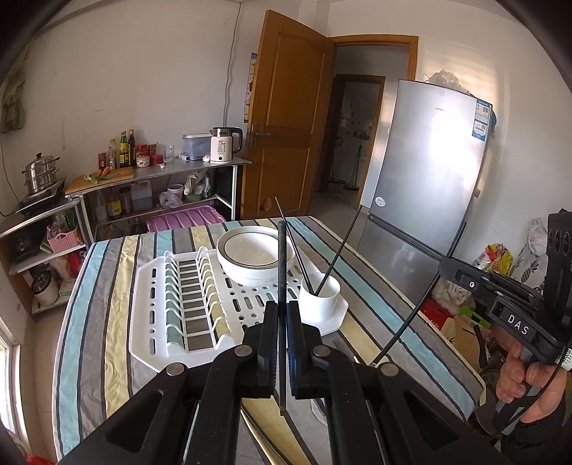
Operator: Let me know the depth of the wooden door seen at (282, 118).
Robot: 1458 millimeters
Operator: Let me know the depth of the black chopstick seen at (282, 264).
Robot: 149 millimeters
Operator: depth from camera for the striped table seen at (103, 286)
Robot: 359 millimeters
Operator: What depth does the camera see the white bowl seen at (255, 255) at?
Robot: 456 millimeters
